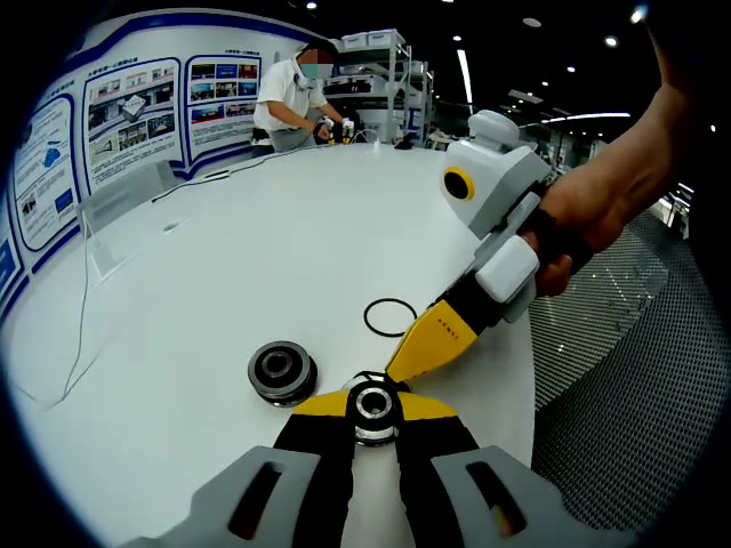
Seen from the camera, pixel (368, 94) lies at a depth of 1.85 m.
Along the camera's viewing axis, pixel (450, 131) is 4.82 m out.
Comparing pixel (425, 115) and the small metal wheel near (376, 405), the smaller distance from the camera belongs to the small metal wheel near (376, 405).
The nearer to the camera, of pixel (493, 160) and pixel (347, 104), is pixel (493, 160).
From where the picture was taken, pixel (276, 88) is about 1.01 m away.
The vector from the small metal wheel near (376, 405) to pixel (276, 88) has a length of 1.61 m.
